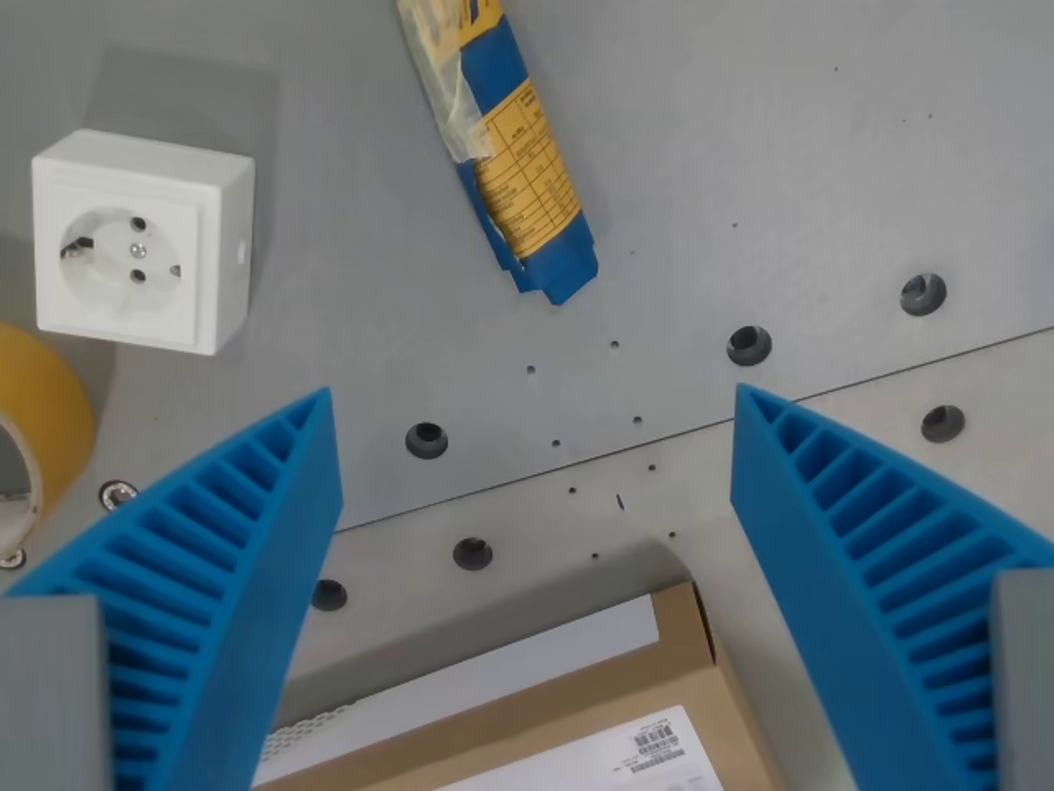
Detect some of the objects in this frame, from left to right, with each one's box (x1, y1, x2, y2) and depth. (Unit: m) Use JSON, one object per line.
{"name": "yellow tape roll", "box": [0, 323, 96, 559], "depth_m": 0.385}
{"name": "white power socket", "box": [33, 130, 255, 354], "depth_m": 0.352}
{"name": "cardboard box", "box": [255, 583, 784, 791], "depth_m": 0.406}

